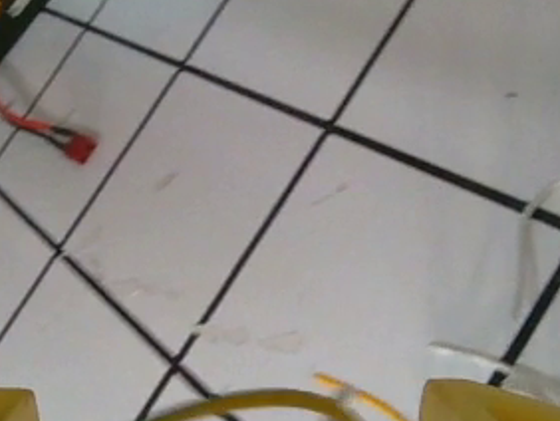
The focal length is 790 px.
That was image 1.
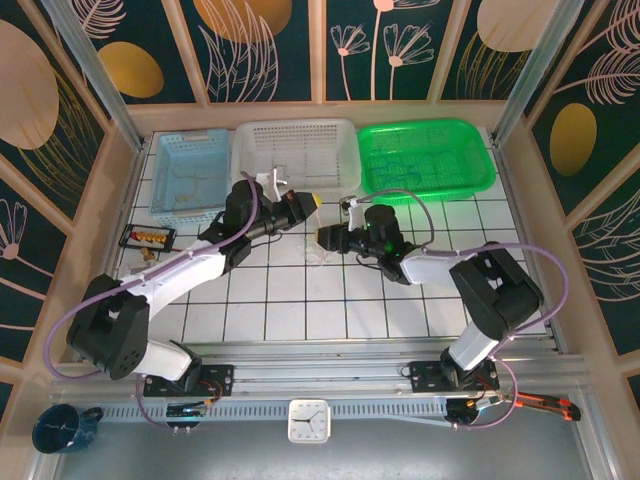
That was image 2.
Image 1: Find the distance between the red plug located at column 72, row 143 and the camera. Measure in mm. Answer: 364 mm
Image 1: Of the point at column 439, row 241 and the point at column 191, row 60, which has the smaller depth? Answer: The point at column 439, row 241
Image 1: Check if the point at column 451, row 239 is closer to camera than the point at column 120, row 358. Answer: Yes
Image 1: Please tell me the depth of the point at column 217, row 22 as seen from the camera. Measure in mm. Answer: 351 mm
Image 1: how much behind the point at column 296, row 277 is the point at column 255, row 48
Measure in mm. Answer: 63 mm
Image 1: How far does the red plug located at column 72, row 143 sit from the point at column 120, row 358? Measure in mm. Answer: 116 mm
